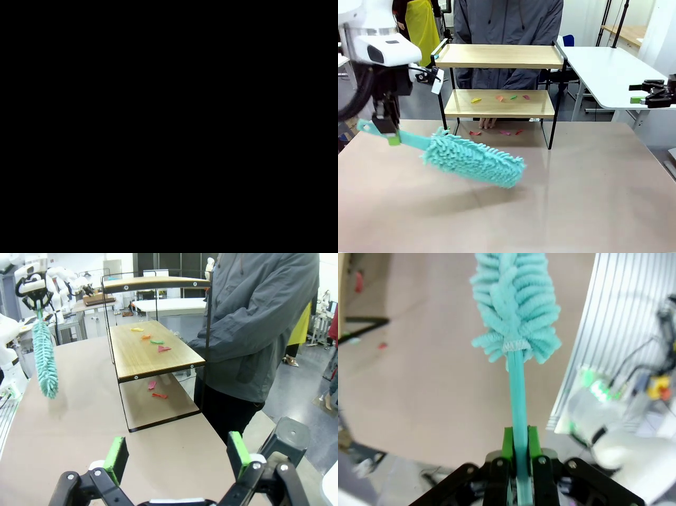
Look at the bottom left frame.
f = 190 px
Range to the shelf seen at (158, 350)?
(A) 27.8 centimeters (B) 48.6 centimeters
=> (B)
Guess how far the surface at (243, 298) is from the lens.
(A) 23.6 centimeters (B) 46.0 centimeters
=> (B)
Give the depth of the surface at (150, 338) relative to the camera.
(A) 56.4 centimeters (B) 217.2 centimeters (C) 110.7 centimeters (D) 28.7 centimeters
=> (A)
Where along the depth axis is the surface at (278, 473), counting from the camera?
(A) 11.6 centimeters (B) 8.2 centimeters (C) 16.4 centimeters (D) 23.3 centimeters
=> (B)
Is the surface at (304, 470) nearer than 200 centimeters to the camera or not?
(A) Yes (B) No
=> (A)
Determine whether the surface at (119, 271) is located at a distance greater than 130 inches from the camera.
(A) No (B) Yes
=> (B)
